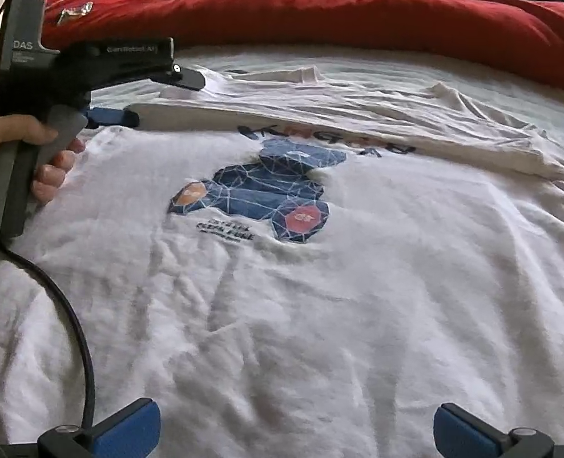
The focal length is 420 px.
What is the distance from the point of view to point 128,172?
31.3 centimetres

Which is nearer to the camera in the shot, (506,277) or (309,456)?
(309,456)

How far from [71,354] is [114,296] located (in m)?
0.04

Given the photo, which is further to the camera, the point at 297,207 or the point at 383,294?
the point at 297,207

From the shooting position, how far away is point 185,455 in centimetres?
14.0

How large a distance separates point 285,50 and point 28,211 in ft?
1.66

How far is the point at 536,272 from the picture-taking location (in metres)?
0.21

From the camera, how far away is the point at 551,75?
574mm

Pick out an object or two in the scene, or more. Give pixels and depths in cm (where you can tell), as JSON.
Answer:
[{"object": "cable", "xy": [76, 314]}, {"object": "rolled red duvet", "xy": [428, 23], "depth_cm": 61.8}, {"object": "white T-shirt", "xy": [314, 302], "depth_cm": 19.7}, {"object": "blue bear graphic", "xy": [262, 193], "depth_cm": 27.4}]

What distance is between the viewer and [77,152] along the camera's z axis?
1.059 ft

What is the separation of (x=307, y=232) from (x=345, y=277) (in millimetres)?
40

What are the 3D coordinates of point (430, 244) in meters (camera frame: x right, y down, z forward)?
(0.083, 0.007, 0.230)

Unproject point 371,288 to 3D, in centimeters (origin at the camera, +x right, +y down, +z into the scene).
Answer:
(4.4, 2.9, 20.4)

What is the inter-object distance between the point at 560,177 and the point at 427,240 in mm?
159

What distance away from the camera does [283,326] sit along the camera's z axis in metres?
0.19

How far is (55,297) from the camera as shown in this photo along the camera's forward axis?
0.21m

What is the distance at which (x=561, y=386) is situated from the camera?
0.15 metres

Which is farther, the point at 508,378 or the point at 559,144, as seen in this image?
the point at 559,144
